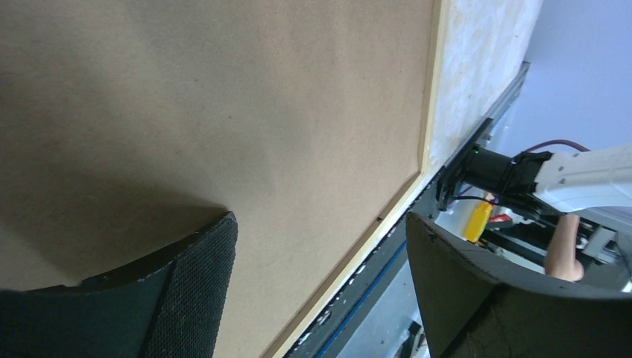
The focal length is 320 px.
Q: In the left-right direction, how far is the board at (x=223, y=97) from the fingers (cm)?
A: left by 4.0
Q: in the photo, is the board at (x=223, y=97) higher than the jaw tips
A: yes
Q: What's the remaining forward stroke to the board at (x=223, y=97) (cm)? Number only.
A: 2.9
